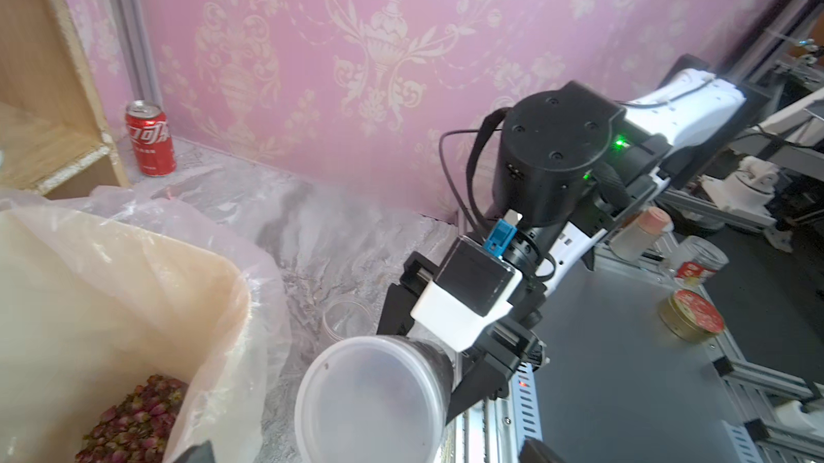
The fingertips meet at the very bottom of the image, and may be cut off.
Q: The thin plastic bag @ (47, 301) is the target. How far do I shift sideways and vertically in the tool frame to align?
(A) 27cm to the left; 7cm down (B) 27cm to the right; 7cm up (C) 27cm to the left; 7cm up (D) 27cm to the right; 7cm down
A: A
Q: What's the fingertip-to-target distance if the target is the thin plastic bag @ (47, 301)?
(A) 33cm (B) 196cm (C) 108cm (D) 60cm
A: A
